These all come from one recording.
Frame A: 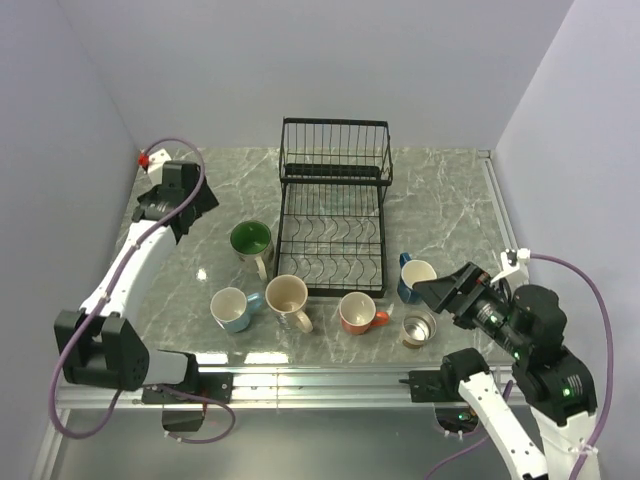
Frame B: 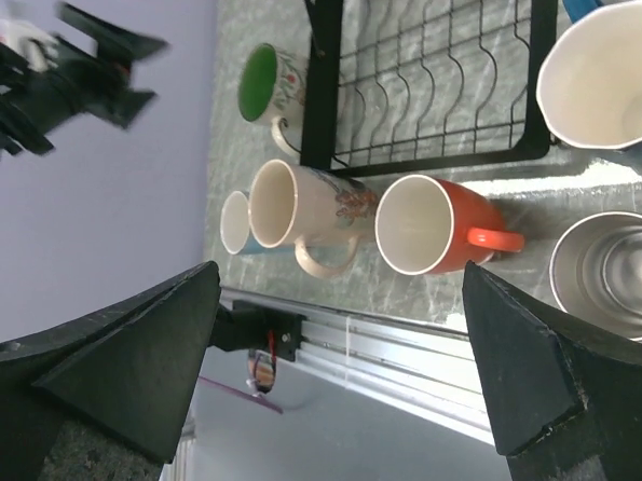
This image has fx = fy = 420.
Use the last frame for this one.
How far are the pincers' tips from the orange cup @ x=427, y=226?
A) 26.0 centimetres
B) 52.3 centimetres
A) 26.0 centimetres
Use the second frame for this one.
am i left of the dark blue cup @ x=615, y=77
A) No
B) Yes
B) Yes
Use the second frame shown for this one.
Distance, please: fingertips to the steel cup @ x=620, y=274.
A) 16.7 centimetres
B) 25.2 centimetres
B) 25.2 centimetres
